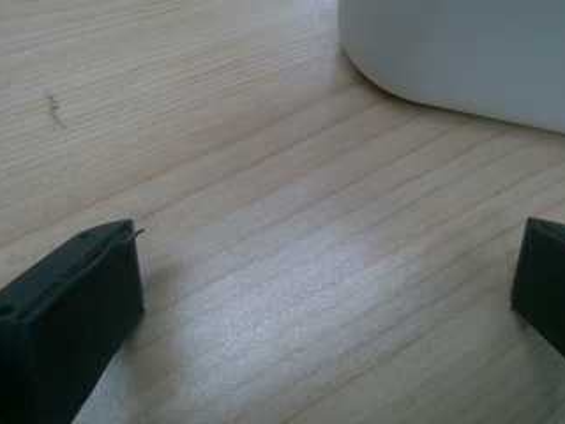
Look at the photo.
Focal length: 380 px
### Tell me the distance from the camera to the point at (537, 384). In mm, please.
88 millimeters

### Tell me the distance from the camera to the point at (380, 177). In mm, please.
113 millimeters

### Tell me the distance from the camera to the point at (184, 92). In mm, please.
128 millimeters

